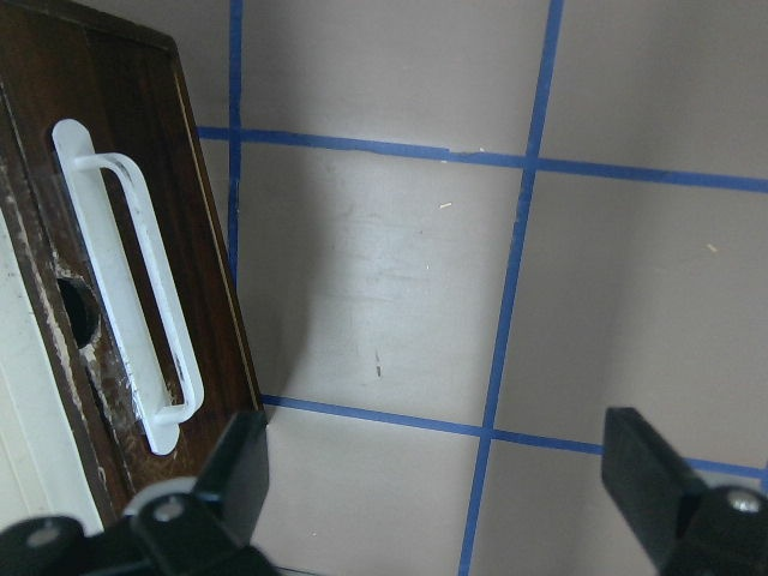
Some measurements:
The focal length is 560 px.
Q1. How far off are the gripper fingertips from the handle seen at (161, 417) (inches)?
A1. 9.5

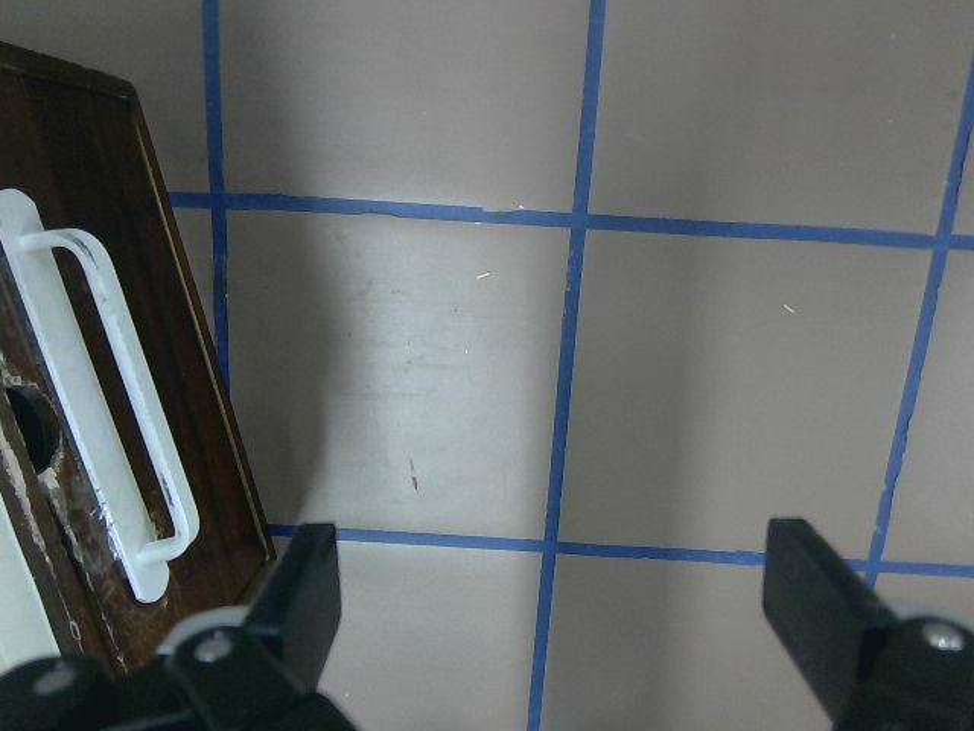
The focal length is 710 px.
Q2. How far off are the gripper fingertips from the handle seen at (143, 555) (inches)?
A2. 10.5

